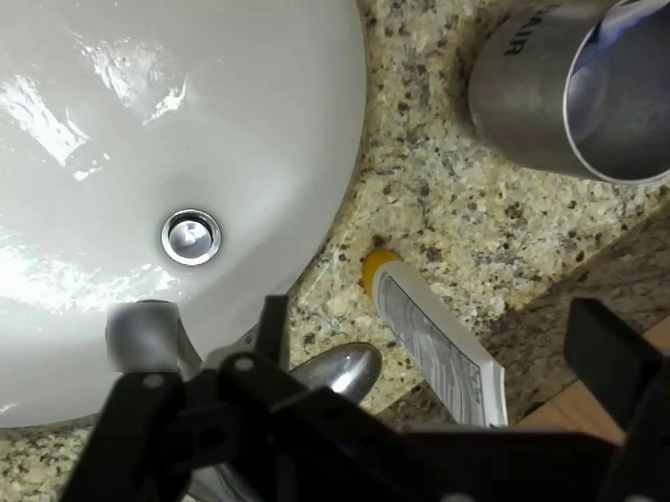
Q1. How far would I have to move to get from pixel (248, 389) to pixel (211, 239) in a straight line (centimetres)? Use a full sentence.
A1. From pixel (248, 389) to pixel (211, 239) it is 22.2 cm.

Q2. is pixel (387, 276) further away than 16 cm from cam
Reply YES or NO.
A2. YES.

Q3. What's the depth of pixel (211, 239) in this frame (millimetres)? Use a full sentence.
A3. The camera sees pixel (211, 239) at a depth of 317 mm.

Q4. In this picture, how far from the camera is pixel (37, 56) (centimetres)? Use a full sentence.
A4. The estimated depth of pixel (37, 56) from the camera is 26.9 cm.

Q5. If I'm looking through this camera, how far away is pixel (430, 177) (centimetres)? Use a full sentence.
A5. Pixel (430, 177) sits 31.9 cm from the camera.

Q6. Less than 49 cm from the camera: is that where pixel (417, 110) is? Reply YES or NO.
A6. YES.

